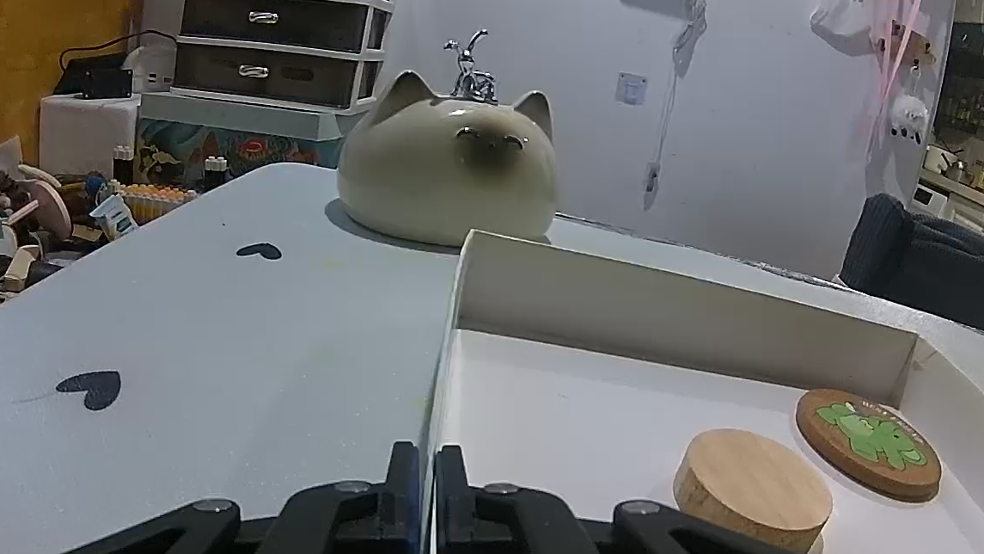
| the ceramic cat-shaped pot at (433, 168) est. width (millimetres) | 109 |
| true length of the ceramic cat-shaped pot at (433, 168) (millimetres) | 163 |
| closer: the ceramic cat-shaped pot at (433, 168) or the round wooden block at (743, 483) | round wooden block |
